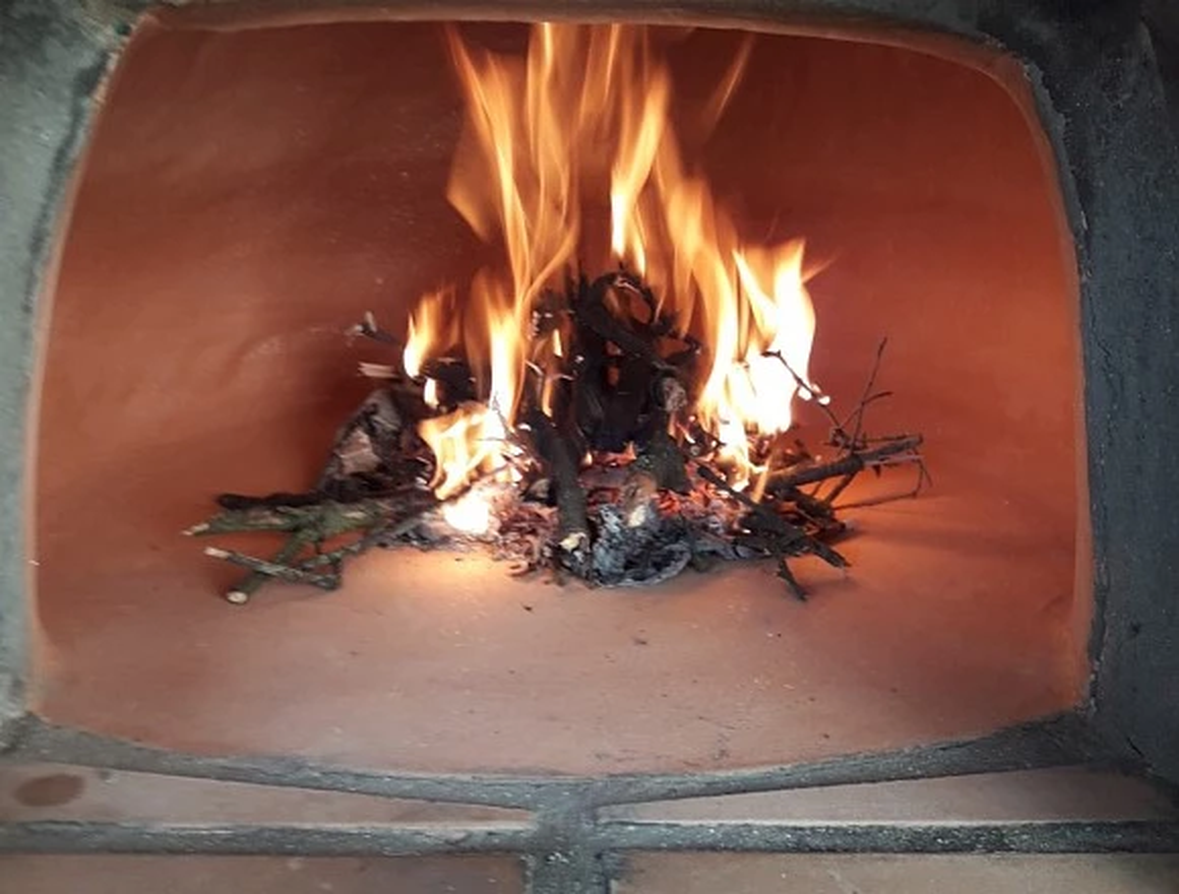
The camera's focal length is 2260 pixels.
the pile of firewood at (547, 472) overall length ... 1.4 feet
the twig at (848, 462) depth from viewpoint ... 4.4 feet
